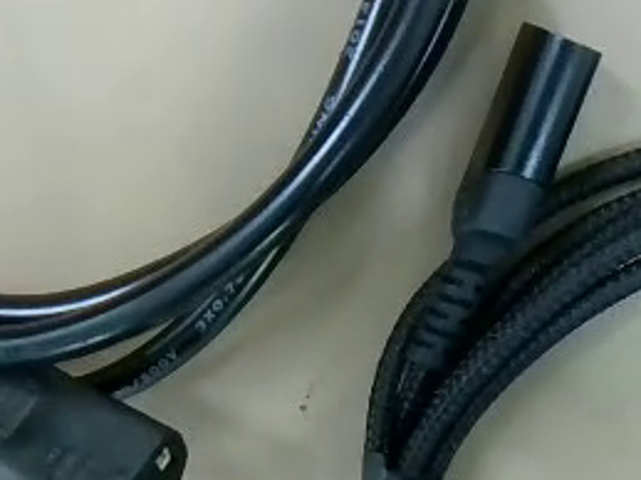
From the viewpoint of this photo, point [327, 25] is 13.9 cm away.
In terms of distance to the camera, between point [520, 97] and point [246, 181] the larger belongs to point [246, 181].
The depth of point [577, 300] is 13.3 cm.
The picture puts point [528, 280] at a depth of 13.6 cm.
Point [159, 275] sits 13.5 cm from the camera.
